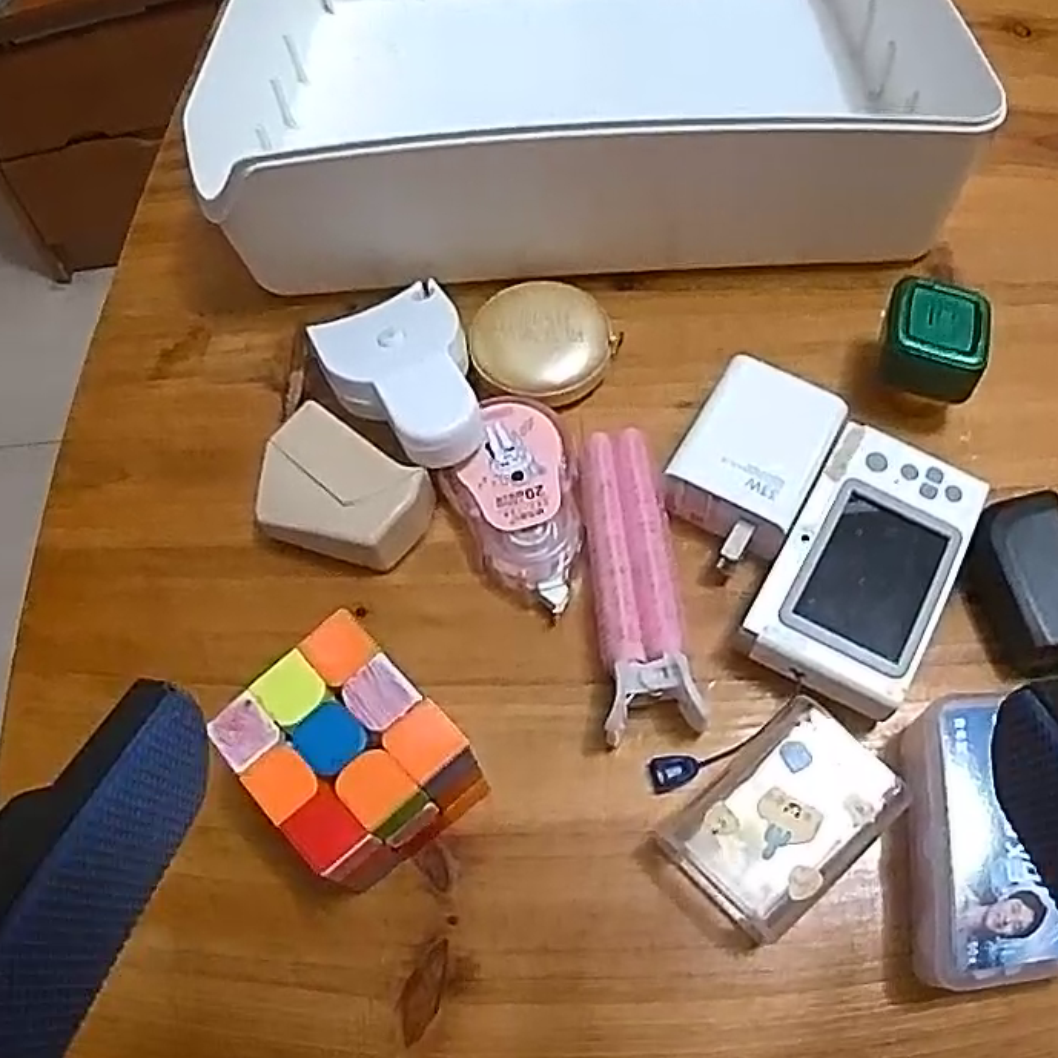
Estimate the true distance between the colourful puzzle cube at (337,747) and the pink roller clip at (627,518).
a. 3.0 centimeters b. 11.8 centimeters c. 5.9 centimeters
b
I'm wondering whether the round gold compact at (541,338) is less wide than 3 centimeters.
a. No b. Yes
a
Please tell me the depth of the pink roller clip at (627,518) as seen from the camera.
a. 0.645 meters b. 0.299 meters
b
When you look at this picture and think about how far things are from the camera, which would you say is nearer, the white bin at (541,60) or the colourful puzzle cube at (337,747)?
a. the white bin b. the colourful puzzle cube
b
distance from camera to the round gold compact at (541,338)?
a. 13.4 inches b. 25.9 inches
a
